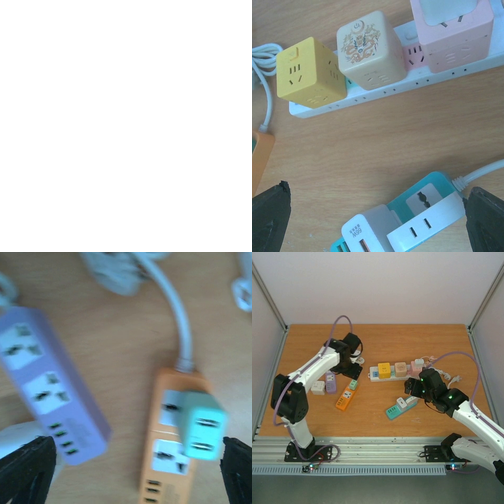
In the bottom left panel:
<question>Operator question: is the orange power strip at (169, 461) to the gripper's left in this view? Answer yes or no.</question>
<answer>no</answer>
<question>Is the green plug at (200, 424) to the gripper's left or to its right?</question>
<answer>right</answer>
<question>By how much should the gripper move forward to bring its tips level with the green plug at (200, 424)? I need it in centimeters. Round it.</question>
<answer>around 4 cm</answer>
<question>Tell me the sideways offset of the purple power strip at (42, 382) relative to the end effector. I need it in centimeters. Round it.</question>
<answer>left: 9 cm</answer>
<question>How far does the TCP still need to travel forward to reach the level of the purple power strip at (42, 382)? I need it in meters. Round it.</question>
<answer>around 0.10 m</answer>
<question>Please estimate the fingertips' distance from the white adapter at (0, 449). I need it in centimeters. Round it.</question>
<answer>around 15 cm</answer>
